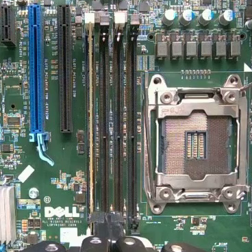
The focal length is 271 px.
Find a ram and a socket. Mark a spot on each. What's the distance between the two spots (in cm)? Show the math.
Ram: pixel (90, 106), depth ≈ 19.7 cm
Socket: pixel (196, 144), depth ≈ 20.0 cm
Gap across the image ≈ 8.4 cm
Depth gap = 20.0 - 19.7 = 0.3 cm
Distance = √(gap across the image² + depth gap²) = √(8.4² + 0.3²) = 8.4 cm
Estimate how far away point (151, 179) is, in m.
0.195
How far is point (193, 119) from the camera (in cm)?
19.6
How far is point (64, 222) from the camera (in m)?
0.205
